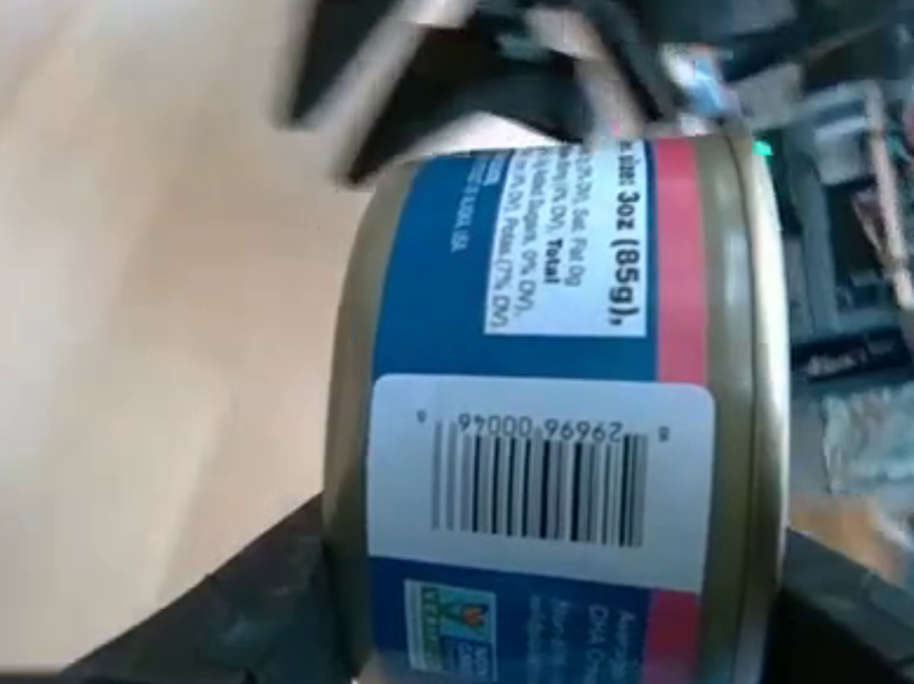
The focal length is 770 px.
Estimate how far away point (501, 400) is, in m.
0.075
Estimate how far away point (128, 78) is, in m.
0.252
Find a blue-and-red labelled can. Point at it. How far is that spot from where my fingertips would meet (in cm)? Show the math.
Where the fingertips would meet: pixel (503, 518), depth ≈ 10.9 cm
Blue-and-red labelled can: pixel (555, 487), depth ≈ 7.4 cm
Ahead = object depth - fingertip depth = 7.4 - 10.9 = -3.5 cm
Right of the fingertips ≈ 0.2 cm
Down from the fingertips ≈ -0.9 cm
Straight-line distance = sqrt(ahead^2 + right^2 + down^2) = sqrt((-3.5)^2 + 0.2^2 + (-0.9)^2) = 3.6 cm
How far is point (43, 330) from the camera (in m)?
0.213
